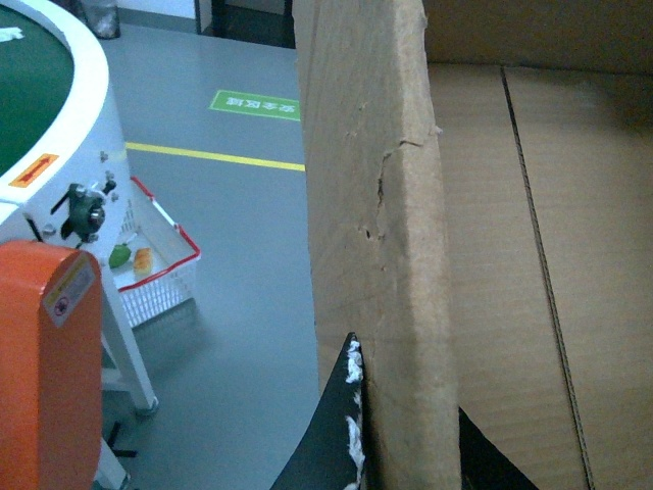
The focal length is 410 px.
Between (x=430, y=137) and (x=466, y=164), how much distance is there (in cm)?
23.3

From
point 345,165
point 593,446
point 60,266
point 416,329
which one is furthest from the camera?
point 60,266

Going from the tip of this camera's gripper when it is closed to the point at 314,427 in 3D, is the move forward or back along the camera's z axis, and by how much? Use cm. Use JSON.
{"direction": "back", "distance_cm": 3.7}

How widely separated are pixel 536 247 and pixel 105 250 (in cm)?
77.0

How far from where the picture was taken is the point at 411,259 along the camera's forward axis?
0.197ft

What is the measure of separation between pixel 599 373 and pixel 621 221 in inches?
4.33

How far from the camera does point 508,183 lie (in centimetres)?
28.2

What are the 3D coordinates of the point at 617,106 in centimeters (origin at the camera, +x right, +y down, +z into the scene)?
(21.5, -11.5, 31.8)

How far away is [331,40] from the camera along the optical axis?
115 millimetres

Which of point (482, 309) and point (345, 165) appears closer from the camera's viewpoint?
point (345, 165)

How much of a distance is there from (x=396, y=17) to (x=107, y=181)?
785 mm

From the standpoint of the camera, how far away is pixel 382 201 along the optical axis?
7.2cm

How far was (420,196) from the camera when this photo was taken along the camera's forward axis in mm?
61

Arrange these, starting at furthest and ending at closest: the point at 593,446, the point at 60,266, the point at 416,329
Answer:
1. the point at 60,266
2. the point at 593,446
3. the point at 416,329

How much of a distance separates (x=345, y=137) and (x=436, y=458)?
0.234 feet

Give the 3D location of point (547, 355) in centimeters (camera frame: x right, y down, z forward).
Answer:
(12.8, 6.1, 25.4)

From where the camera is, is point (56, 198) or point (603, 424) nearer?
point (603, 424)

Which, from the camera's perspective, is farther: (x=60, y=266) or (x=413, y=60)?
(x=60, y=266)

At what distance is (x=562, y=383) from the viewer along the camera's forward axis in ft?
0.823

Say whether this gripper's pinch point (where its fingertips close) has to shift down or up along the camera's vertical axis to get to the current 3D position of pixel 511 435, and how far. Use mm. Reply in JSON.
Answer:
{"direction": "down", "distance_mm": 79}

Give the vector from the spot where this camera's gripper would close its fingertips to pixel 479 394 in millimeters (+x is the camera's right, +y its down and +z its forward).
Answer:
(72, 57, 138)

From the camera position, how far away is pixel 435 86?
0.289 metres

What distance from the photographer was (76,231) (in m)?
0.645

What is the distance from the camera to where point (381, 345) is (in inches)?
2.96

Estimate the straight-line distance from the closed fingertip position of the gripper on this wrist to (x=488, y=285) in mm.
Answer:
181

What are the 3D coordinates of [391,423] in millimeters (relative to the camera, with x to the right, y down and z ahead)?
(9, 29, 72)

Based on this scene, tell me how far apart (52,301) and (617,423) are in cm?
53.1
